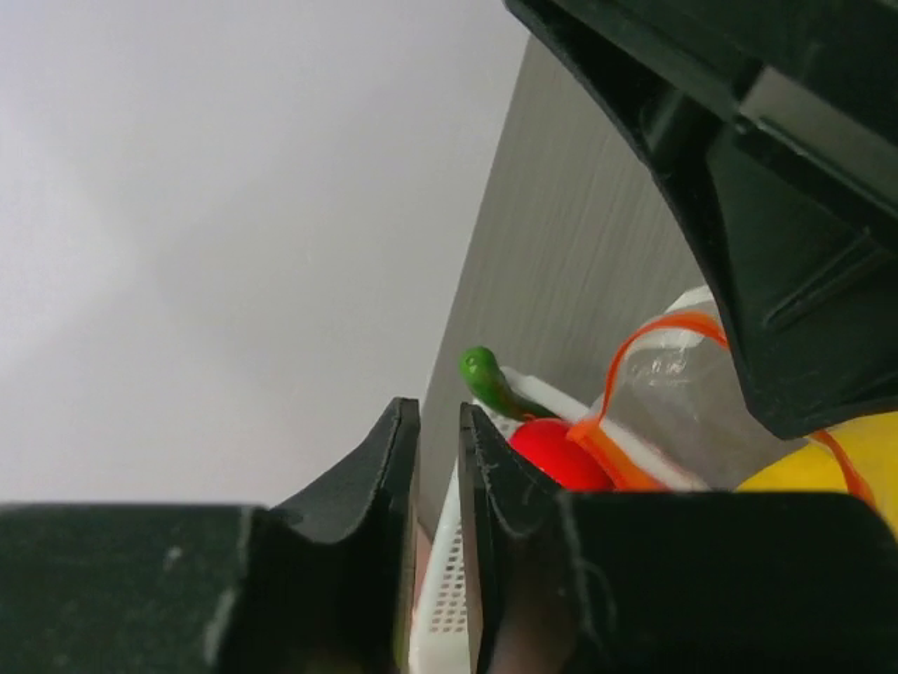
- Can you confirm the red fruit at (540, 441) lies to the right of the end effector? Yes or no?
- yes
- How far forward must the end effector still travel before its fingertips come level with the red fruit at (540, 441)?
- I'd say 0.109 m.
